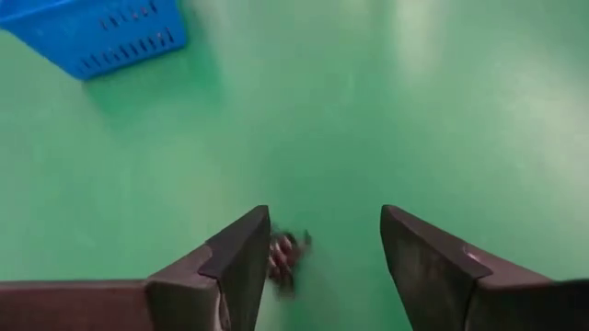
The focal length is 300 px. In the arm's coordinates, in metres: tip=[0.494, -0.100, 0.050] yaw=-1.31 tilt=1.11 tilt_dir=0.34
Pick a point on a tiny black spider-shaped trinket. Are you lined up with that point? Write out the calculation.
Tiny black spider-shaped trinket: at (284, 260)
Spot straight below the gripper: (330, 257)
Error right in the image ~ -0.020 m
Error up in the image ~ 0.000 m
Image right, in the arm's axes = (cos(yaw), sin(yaw)) = (cos(-1.31), sin(-1.31)) = (0.258, -0.966)
Image up, in the arm's axes = (-sin(yaw), cos(yaw)) = (0.966, 0.258)
Move = error right * image right + error up * image up = -0.020 * (0.258, -0.966) + 0.000 * (0.966, 0.258) = (-0.005, 0.019) m
Target = tip + move = (0.494, -0.100) + (-0.005, 0.019) = (0.489, -0.081) m
Distance to move = sqrt((-0.005)**2 + 0.019**2) = 0.01965 m
Lined up (within 0.02 m)? 0.01965 < 0.02, so yes
